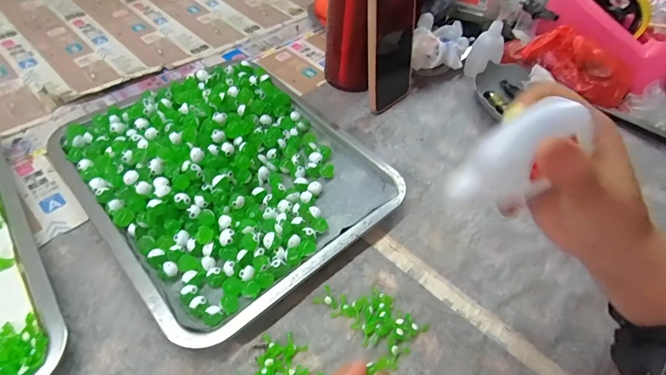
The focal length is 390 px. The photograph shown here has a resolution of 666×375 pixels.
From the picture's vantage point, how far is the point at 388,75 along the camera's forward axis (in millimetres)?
609

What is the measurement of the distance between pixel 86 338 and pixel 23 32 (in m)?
0.501

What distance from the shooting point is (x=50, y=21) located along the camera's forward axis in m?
0.582

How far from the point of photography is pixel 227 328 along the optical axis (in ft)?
0.984

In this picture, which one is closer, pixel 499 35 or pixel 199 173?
pixel 199 173

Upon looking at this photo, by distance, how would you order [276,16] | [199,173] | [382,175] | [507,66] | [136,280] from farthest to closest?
[276,16]
[507,66]
[382,175]
[199,173]
[136,280]

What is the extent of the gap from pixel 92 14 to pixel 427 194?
577 millimetres

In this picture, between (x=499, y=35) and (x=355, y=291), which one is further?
(x=499, y=35)

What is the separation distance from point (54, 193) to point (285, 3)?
47.7 cm

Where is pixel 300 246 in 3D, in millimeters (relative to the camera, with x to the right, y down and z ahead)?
(-30, 54, 354)

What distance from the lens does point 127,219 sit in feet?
1.157

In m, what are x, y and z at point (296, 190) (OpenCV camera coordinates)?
(-0.038, 0.003, 0.401)

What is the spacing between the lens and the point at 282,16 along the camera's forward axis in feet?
2.126

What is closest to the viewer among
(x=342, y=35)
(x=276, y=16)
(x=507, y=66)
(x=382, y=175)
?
(x=382, y=175)

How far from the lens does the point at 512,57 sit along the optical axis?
0.548 metres

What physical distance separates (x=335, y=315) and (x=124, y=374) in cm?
16.5

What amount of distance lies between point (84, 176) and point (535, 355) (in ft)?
1.431

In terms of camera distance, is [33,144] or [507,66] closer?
[33,144]

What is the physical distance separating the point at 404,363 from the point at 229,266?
16.4 cm

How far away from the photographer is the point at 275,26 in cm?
62.7

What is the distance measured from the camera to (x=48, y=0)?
61.9 cm

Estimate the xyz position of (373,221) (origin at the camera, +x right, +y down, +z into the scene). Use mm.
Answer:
(39, 32, 369)

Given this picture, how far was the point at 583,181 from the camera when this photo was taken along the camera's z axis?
0.193 meters
